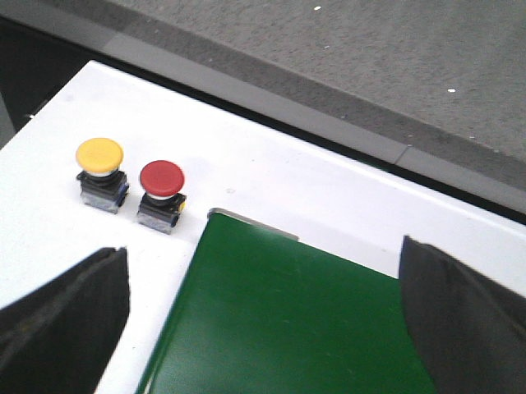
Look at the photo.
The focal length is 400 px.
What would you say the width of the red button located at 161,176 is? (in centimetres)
about 3.6 centimetres
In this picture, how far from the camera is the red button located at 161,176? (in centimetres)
about 34.7 centimetres
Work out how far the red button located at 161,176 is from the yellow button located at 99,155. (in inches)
about 2.2 inches
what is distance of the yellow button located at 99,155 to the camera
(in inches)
about 13.6 inches
